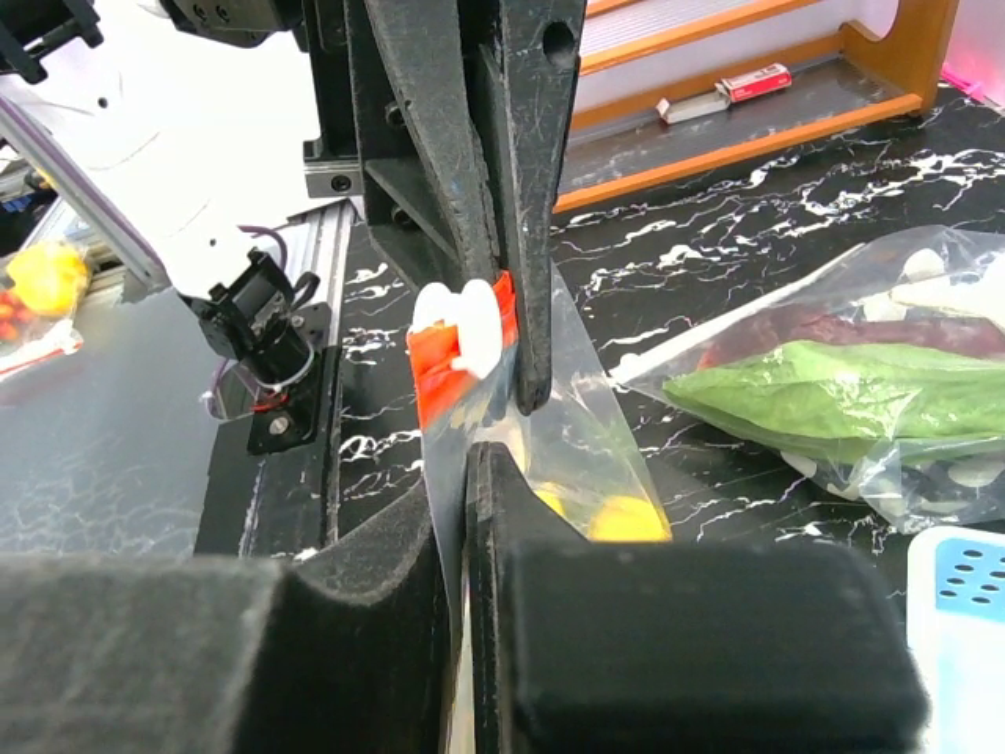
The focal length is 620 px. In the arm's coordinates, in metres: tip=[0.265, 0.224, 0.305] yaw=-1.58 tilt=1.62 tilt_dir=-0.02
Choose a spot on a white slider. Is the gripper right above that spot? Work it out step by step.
White slider: at (464, 325)
Going straight down, the gripper lands at: (614, 738)
Gap right in the image ≈ 0.010 m (measured parallel to the ground, though from here the point appears left of the landing spot)
Gap up in the image ≈ 0.001 m
Image right, in the arm's axes = (cos(yaw), sin(yaw)) = (cos(-1.58), sin(-1.58)) = (-0.009, -1.000)
Image up, in the arm's axes = (-sin(yaw), cos(yaw)) = (1.000, -0.009)
Move = gap right · image right + gap up · image up = 0.010 · (-0.009, -1.000) + 0.001 · (1.000, -0.009) = (0.001, -0.010) m
Goal = tip + move = (0.265, 0.224) + (0.001, -0.010) = (0.266, 0.214) m
Distance to move = √(0.001² + (-0.010)²) = 0.010 m
Lined up (within 0.02 m)? 0.010 < 0.02, so yes
